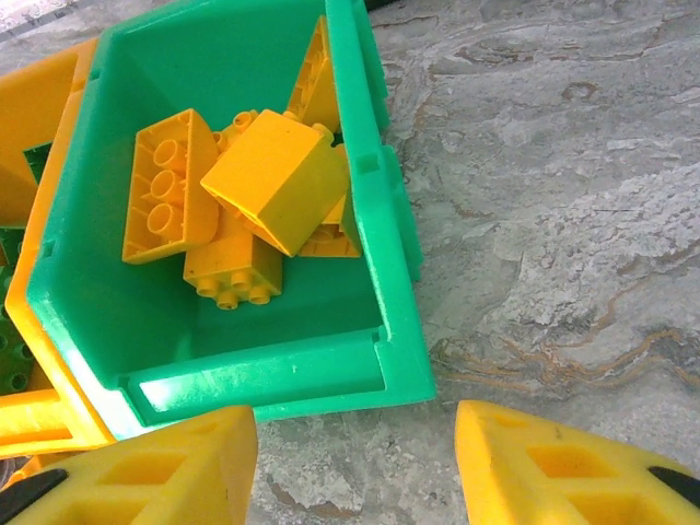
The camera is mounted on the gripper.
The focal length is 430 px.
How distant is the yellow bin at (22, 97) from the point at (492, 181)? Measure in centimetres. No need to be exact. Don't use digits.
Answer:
Twenty-four centimetres.
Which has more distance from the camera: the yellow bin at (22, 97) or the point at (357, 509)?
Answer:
The yellow bin at (22, 97).
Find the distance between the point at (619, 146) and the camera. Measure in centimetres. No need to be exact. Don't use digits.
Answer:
Eighteen centimetres.
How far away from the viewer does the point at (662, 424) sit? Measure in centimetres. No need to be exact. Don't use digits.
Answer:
Fourteen centimetres.
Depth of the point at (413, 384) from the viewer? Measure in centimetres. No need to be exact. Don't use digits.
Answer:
Thirteen centimetres.
